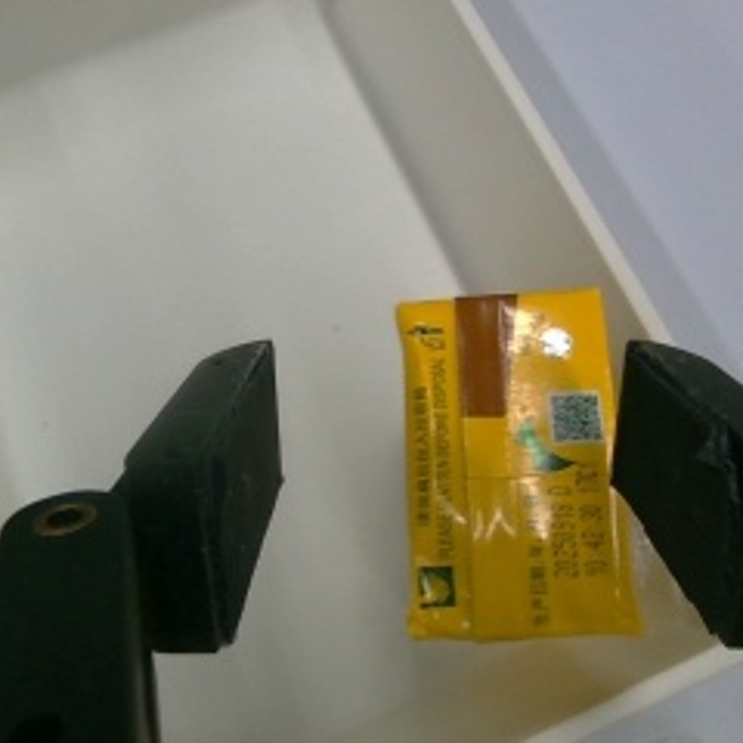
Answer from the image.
The yellow carton measures 3.5cm across.
Lengthwise, the yellow carton comes in at around 6.2cm.
